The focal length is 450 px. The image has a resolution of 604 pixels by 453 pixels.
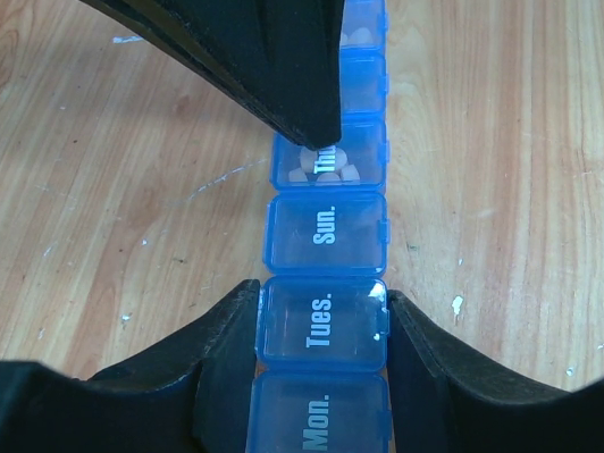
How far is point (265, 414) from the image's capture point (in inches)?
4.87

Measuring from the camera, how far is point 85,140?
197mm

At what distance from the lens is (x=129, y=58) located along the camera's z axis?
211mm

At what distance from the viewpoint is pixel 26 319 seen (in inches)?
6.72

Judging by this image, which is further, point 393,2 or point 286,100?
point 393,2

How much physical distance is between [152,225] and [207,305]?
4.1 centimetres

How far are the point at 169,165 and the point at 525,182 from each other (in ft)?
0.458

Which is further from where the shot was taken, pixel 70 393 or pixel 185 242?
pixel 185 242

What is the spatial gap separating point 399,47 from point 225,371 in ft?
0.513

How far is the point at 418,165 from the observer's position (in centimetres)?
16.9

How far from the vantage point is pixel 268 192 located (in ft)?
0.573

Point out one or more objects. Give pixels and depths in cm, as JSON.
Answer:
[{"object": "translucent-blue pill organizer", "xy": [325, 236], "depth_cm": 13.9}]

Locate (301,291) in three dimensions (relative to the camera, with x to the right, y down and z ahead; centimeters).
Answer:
(0.0, 2.0, 13.5)

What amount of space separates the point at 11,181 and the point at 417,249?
0.563 ft

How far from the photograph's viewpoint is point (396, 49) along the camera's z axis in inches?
7.50

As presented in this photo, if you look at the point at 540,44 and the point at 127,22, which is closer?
the point at 127,22

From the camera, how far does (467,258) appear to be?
154 millimetres

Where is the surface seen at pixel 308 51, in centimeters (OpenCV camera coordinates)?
(0.2, -4.8, 12.3)
